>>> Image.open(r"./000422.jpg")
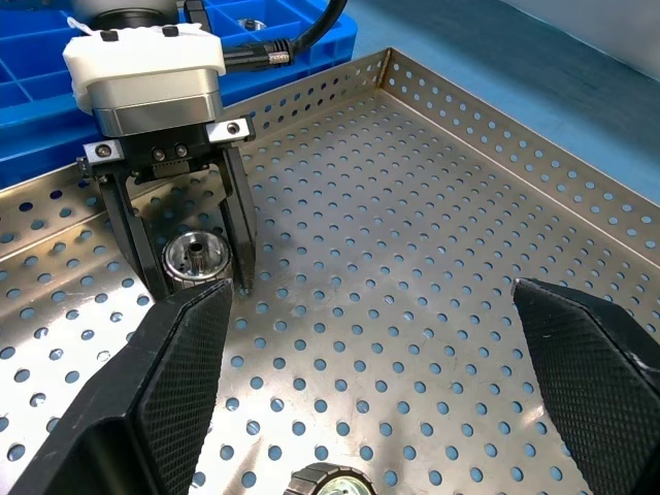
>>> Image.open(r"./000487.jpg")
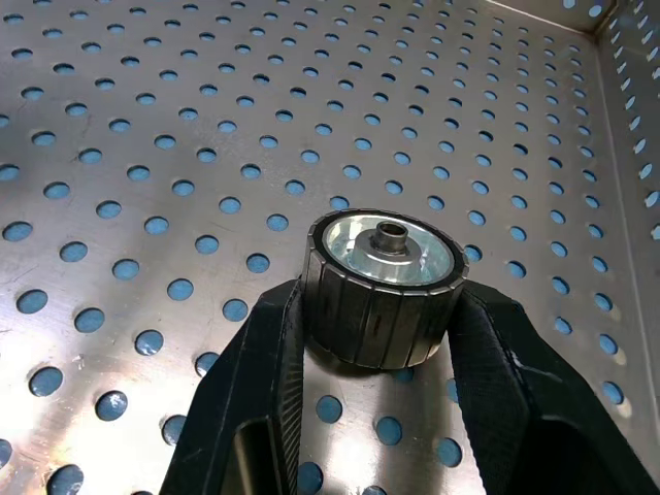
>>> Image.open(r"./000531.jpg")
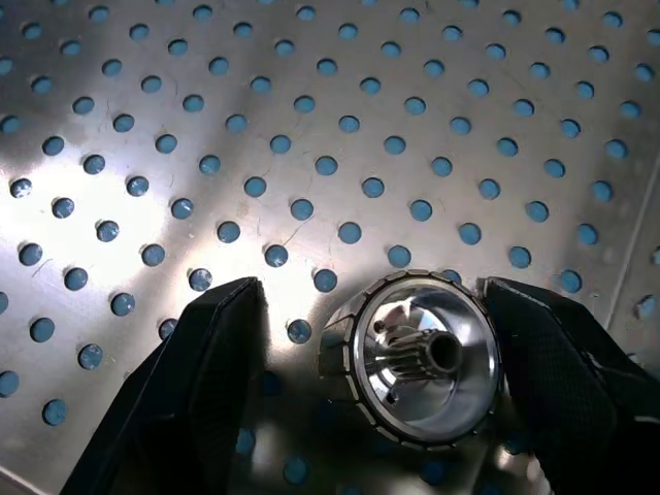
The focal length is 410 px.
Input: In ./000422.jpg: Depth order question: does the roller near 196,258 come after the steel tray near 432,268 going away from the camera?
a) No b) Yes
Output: a
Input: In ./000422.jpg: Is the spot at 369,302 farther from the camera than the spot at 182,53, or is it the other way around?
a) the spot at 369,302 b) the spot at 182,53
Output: a
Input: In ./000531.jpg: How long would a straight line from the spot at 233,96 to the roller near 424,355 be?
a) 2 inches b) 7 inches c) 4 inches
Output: c
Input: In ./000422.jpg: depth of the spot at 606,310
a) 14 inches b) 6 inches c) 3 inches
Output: c
